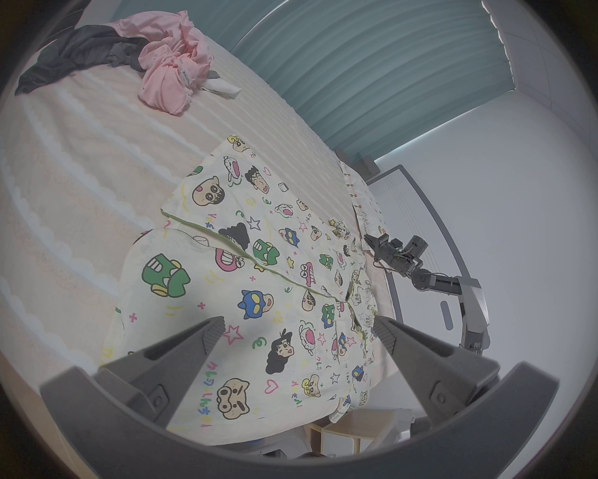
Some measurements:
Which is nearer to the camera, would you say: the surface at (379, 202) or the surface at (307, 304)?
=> The surface at (307, 304)
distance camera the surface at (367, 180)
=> 1434 millimetres
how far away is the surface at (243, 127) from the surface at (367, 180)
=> 1376 millimetres
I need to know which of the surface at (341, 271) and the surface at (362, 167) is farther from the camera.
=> The surface at (362, 167)
